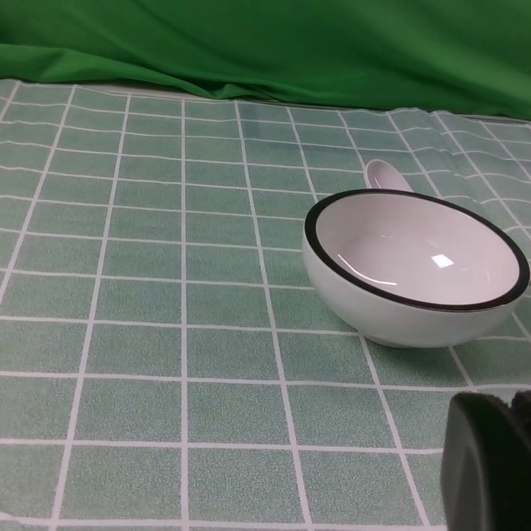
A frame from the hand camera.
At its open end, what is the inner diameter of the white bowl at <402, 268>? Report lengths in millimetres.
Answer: 106
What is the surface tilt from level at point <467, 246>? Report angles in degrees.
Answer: 48
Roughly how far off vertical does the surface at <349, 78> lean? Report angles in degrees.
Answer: 27
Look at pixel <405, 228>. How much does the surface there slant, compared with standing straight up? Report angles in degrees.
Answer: 44
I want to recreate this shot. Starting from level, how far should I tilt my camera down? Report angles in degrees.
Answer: 34
